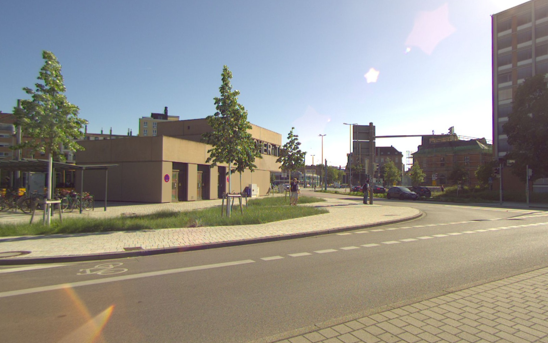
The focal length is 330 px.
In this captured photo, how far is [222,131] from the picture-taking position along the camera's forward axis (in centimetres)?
1318

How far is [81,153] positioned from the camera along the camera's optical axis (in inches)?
1034

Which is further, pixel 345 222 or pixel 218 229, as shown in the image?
pixel 345 222

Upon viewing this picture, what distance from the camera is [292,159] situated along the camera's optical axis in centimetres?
2618

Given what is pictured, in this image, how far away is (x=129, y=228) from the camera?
34.5 feet

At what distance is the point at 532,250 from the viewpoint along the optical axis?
22.9ft

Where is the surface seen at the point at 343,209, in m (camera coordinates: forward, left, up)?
(17.75, -3.68, -1.95)

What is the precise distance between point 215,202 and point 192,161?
4552mm

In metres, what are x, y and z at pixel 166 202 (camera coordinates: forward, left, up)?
(21.79, 7.09, -1.95)

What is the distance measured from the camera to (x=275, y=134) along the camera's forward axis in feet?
137

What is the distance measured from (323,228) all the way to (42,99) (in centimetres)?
1024

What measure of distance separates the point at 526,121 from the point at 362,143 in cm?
3195

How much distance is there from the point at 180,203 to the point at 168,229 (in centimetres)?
1191

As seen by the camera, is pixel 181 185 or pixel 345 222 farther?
pixel 181 185

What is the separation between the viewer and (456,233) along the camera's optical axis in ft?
30.8

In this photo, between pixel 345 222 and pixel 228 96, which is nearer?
pixel 345 222

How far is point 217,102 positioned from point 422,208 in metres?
13.7

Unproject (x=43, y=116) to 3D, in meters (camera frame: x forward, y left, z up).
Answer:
(10.63, 7.48, 1.72)

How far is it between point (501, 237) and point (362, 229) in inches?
140

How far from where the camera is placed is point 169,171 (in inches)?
934

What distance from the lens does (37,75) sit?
1103 centimetres

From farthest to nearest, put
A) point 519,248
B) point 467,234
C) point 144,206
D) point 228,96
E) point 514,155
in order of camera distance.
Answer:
1. point 514,155
2. point 144,206
3. point 228,96
4. point 467,234
5. point 519,248

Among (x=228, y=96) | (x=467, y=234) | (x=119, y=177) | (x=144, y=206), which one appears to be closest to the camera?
(x=467, y=234)
